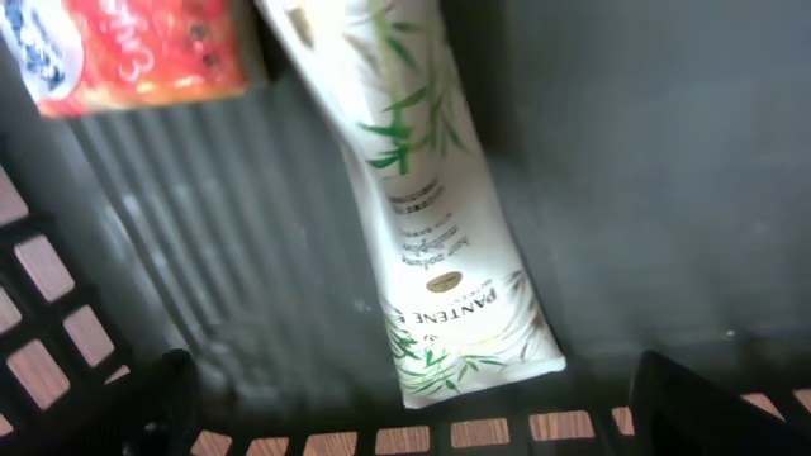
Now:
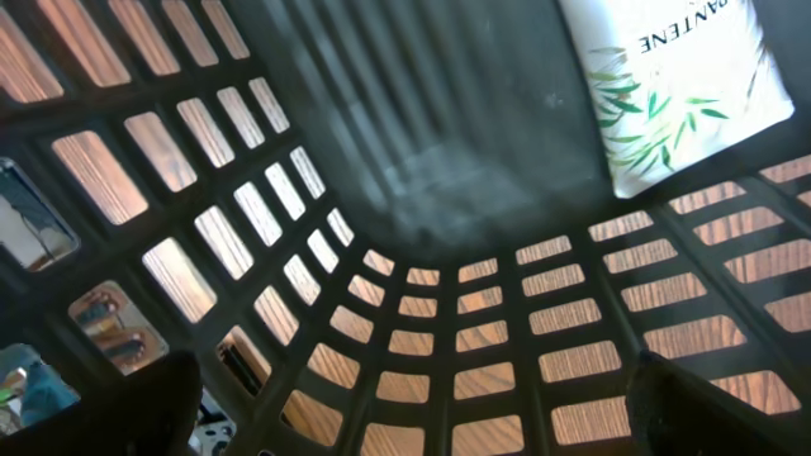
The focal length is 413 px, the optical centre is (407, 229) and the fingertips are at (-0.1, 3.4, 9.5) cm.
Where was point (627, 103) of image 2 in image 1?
[408, 350]
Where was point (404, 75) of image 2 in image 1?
[213, 248]
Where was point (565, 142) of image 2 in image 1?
[370, 343]
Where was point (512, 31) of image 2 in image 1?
[323, 243]
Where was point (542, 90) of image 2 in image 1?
[351, 294]
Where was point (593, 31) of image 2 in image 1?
[382, 285]
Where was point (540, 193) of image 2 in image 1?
[346, 380]
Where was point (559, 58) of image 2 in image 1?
[366, 275]
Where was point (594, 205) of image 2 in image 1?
[394, 405]
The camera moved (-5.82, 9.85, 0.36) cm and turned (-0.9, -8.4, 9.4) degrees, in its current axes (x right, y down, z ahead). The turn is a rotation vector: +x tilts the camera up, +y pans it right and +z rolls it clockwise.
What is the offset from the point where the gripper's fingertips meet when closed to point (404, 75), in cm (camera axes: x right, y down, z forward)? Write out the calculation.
Same point in image 1: (213, 248)
Lens distortion: small
With the camera's turn undone = (213, 248) rotated by (0.9, 8.4, -9.4) degrees = (287, 266)
Parallax in y = 266 − 75 = 191 px
Pixels from centre = 266 − 229 = 37 px
Depth = (focal length × move down − pixels from centre × move ahead) / parallax = (413 × 9.85 − 37 × 0.36) / 191 = (4068.05 − 13.32) / 191 = 4054.73 / 191 = 21.2 cm
Right of the camera = (x − centre x) × depth / focal length = (404 − 407) × 21.2 / 413 = -0.2 cm
Down from the camera = (y − centre y) × depth / focal length = (75 − 229) × 21.2 / 413 = -7.9 cm
From the fingertips = (right, down, depth) − fingertips = (-0.2, -7.9, 21.2) − (-0.1, 3.4, 9.5) = (-0.1, -11.3, 11.7) cm
Is that point where the fingertips would close? no
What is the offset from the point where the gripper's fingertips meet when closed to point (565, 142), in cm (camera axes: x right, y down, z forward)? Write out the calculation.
Same point in image 1: (370, 343)
Lens distortion: small
With the camera's turn undone = (370, 343) rotated by (0.9, 8.4, -9.4) degrees = (449, 336)
Parallax in y = 336 − 142 = 194 px
Pixels from centre = 336 − 229 = 107 px
Depth = (focal length × move down − pixels from centre × move ahead) / parallax = (413 × 9.85 − 107 × 0.36) / 194 = (4068.05 − 38.52) / 194 = 4029.53 / 194 = 20.8 cm
Right of the camera = (x − centre x) × depth / focal length = (565 − 407) × 20.8 / 413 = 8.0 cm
Down from the camera = (y − centre y) × depth / focal length = (142 − 229) × 20.8 / 413 = -4.4 cm
From the fingertips = (right, down, depth) − fingertips = (8.0, -4.4, 20.8) − (-0.1, 3.4, 9.5) = (8.1, -7.8, 11.3) cm
Is that point where the fingertips would close? no
